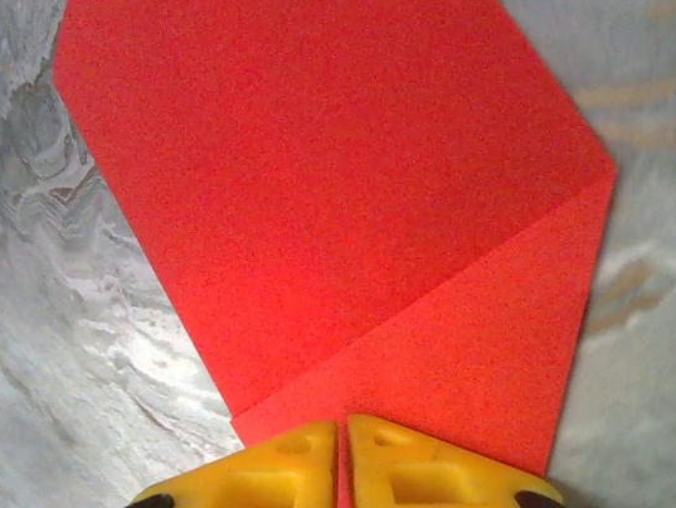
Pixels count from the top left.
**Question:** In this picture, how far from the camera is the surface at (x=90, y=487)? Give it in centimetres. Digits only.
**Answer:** 21.2

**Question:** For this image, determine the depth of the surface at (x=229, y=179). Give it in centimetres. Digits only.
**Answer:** 10.3

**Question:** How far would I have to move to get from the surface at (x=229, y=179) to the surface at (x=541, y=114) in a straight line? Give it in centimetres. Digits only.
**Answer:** 6.4

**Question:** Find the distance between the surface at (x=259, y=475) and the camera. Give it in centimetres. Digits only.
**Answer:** 7.1

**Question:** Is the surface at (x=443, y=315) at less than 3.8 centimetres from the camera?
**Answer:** No.

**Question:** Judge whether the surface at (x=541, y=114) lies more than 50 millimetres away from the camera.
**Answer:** Yes.

